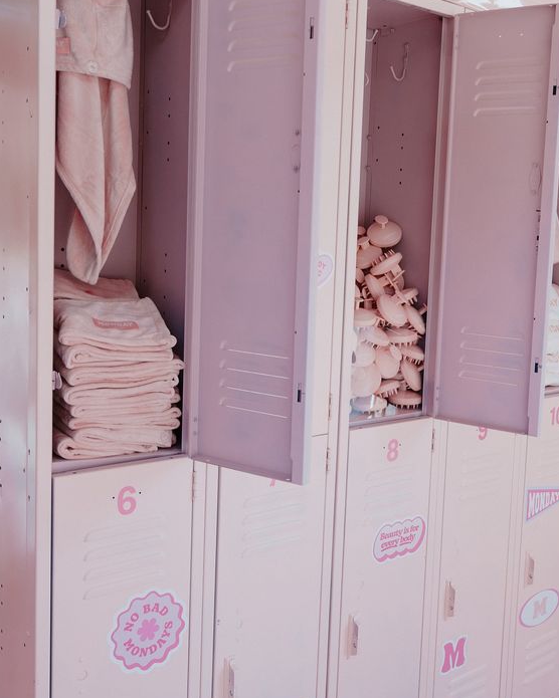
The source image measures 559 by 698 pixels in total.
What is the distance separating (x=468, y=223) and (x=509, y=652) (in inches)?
65.5

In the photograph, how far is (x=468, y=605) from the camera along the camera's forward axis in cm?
307

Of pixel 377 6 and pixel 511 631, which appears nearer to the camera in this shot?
pixel 377 6

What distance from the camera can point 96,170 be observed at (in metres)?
2.12

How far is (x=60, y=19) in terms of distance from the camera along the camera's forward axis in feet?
6.84

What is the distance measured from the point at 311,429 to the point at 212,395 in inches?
12.3

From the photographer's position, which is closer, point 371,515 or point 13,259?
point 13,259

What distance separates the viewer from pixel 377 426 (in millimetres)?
2728

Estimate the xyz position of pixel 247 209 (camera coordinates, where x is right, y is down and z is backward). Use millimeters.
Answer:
(-76, -338, -2120)

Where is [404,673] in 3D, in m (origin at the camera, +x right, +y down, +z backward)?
(0.42, 1.09, -2.89)

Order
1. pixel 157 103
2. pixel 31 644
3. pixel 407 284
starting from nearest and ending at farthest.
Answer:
pixel 31 644
pixel 157 103
pixel 407 284

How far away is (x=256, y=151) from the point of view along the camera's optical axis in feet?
6.86

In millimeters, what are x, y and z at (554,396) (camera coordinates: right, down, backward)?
(1051, 180, -3282)

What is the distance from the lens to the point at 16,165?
6.66 feet

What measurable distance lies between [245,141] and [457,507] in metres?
1.54

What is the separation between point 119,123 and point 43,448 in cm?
83

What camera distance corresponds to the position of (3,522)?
217cm

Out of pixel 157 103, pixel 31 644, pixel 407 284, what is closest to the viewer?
pixel 31 644

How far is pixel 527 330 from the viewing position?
2639 millimetres

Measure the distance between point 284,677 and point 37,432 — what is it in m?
1.13

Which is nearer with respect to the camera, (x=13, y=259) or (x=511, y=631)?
(x=13, y=259)

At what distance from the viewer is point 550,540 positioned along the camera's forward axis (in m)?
3.37

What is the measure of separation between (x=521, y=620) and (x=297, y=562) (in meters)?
1.23
